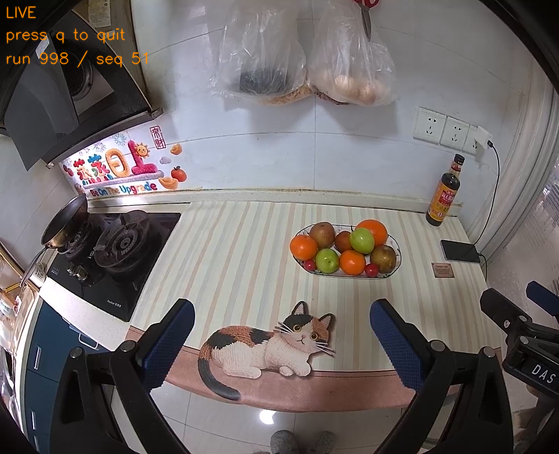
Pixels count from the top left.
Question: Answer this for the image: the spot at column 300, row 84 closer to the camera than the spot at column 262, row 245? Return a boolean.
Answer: true

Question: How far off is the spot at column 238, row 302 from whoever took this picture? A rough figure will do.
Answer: Around 46 cm.

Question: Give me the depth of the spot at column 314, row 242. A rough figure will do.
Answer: That's 48 cm.

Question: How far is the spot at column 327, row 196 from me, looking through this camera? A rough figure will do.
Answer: Around 63 cm.

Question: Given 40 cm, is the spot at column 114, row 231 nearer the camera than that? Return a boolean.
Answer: false

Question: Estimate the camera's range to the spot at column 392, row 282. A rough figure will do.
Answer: Around 46 cm.

